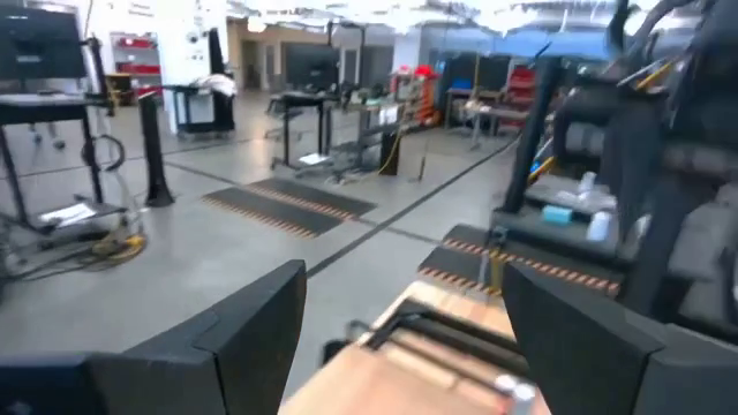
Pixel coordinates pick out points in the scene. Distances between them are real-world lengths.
1. What's the spatial distance between the spot at pixel (x=390, y=228) and the spot at pixel (x=189, y=20)?
about 4.12 meters
2. what is distance of the spot at pixel (x=186, y=210) to the camera
about 3.25 meters
3. Find the distance between the spot at pixel (x=189, y=20) and the camera.
about 4.94 meters
